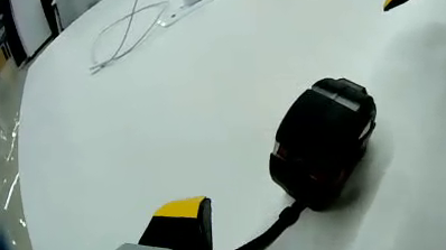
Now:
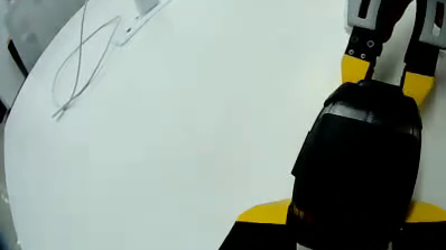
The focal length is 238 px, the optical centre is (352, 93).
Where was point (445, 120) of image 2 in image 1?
[419, 130]
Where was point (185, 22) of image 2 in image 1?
[227, 19]
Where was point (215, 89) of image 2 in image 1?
[244, 74]
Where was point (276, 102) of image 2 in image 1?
[288, 92]
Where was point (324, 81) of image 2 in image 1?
hidden
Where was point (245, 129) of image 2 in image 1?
[261, 107]
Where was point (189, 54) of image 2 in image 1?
[228, 45]
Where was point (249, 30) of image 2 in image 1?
[279, 36]
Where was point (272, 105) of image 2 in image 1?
[285, 94]
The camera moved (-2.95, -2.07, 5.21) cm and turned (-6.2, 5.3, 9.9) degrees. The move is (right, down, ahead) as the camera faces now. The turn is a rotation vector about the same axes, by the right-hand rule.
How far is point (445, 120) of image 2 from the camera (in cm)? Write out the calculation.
Match in image 1: (419, 130)
Lens distortion: too large to triangulate
Depth by eye ~ 19.2 cm
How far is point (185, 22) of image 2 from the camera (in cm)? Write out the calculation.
Match in image 1: (227, 19)
Lens distortion: too large to triangulate
Depth by eye ~ 25.7 cm
